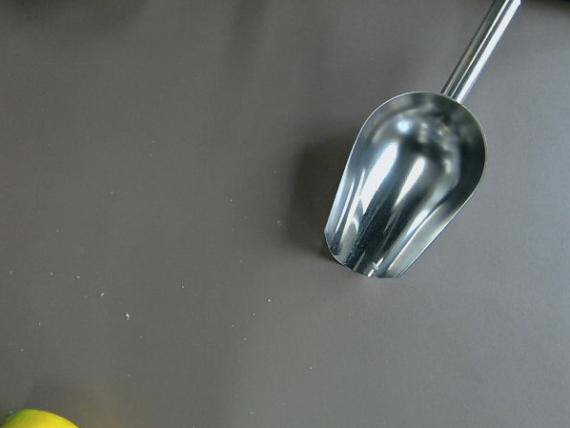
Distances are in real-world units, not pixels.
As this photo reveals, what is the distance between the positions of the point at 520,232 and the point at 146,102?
335 millimetres

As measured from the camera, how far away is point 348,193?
1.117 ft

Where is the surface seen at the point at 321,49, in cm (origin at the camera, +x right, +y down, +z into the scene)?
(3.2, -14.5, 38.6)

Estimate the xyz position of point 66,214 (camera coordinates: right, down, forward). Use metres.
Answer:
(-0.181, 0.000, 0.365)

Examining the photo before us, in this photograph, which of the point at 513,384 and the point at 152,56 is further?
the point at 152,56

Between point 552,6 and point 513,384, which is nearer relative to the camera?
point 513,384

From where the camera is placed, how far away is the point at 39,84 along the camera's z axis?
0.379m

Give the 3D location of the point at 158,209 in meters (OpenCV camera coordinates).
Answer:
(-0.105, -0.004, 0.366)

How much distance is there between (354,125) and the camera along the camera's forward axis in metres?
0.378

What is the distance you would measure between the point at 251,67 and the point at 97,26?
5.54 inches

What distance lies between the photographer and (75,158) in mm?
371

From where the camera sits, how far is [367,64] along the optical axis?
38.5cm

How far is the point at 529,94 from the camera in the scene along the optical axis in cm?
38.3

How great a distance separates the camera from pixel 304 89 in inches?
15.01

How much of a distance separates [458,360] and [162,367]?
0.774ft

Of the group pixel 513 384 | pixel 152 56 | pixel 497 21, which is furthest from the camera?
pixel 152 56

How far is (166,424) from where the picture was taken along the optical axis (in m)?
0.344

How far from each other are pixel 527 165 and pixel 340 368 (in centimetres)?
23.2

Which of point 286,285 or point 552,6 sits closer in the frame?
point 286,285

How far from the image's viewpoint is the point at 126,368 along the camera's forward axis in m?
0.349

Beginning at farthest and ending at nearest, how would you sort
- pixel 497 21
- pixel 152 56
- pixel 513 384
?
pixel 152 56 → pixel 513 384 → pixel 497 21

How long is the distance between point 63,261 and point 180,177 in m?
0.116

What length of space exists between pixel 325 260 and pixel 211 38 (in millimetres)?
218
